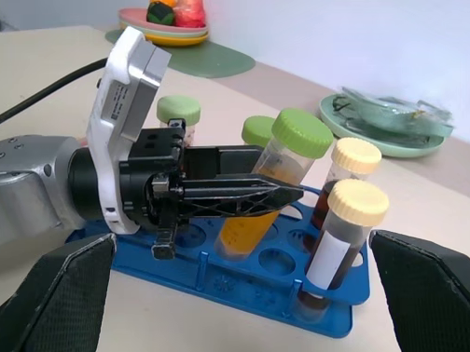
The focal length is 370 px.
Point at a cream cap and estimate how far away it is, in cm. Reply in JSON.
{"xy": [355, 200], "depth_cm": 21.3}
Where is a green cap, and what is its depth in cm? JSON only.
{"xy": [297, 129], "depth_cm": 19.8}
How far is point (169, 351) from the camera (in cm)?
25.0
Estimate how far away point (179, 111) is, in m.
0.275
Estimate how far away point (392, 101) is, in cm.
57.5
